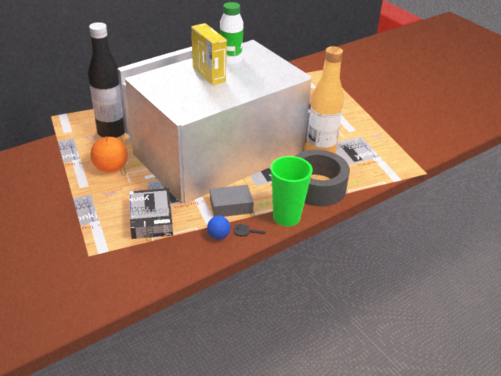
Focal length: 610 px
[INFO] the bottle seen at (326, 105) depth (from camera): 1.115 m
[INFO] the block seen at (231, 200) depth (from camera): 1.065 m
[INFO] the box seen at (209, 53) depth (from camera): 1.058 m
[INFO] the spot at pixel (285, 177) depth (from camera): 1.054 m
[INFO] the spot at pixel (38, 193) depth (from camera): 1.102 m
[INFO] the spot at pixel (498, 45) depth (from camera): 1.638 m
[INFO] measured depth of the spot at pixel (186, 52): 1.216 m
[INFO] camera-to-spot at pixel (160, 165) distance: 1.111 m
